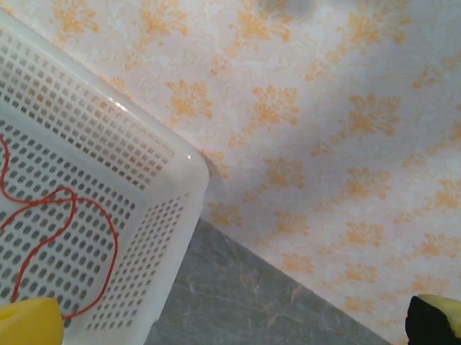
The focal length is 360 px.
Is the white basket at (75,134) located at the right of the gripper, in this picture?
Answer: No.
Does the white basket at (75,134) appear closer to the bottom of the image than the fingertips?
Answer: No.
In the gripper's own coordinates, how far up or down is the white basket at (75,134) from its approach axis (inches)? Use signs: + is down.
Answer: 2.6
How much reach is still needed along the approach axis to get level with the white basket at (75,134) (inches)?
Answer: 13.5
